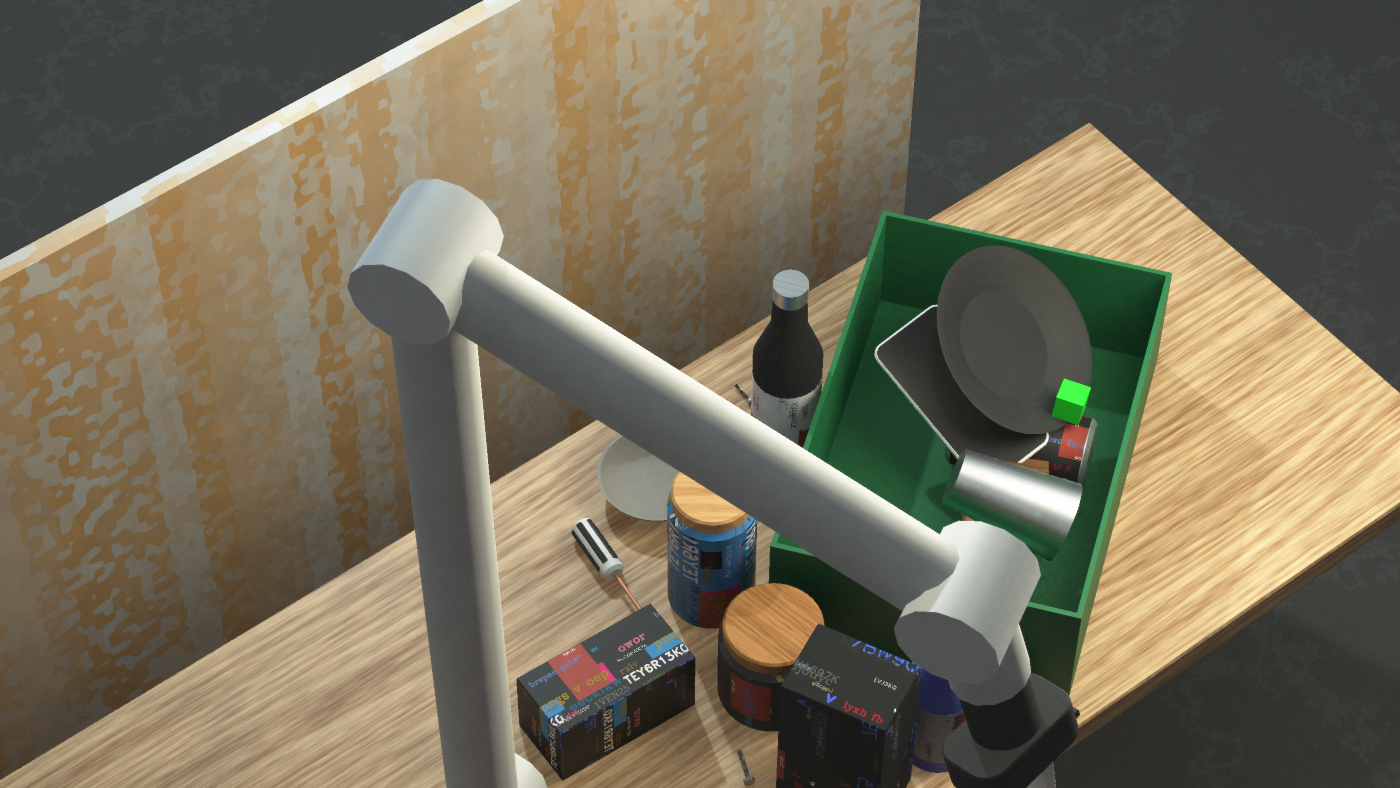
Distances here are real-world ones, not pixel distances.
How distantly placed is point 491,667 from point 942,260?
0.783 meters

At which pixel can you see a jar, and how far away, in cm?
(762,650), 280.0 cm

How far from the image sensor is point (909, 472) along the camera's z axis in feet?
9.947

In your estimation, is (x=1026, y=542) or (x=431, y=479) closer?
(x=431, y=479)

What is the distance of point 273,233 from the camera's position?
119.49 inches

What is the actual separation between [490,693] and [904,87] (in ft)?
4.059

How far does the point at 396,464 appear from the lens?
3.398m

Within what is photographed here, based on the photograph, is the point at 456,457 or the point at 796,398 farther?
the point at 796,398

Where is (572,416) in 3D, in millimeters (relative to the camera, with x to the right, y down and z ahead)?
(-131, 23, 3551)

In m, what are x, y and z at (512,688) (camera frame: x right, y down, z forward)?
(-0.156, 0.246, 2.894)

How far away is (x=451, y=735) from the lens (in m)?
2.534

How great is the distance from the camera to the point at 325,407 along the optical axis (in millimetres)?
3258

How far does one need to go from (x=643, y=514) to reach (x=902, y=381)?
0.251m

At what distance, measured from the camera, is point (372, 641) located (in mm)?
2922

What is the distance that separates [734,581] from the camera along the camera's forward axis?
2.879 metres

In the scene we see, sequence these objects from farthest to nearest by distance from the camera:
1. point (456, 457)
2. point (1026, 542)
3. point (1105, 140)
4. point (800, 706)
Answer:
point (1105, 140) > point (1026, 542) > point (800, 706) > point (456, 457)

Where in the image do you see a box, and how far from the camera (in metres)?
[847, 716], 2.684 metres

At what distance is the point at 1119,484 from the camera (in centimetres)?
292.9

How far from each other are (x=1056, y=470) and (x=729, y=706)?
0.360 metres
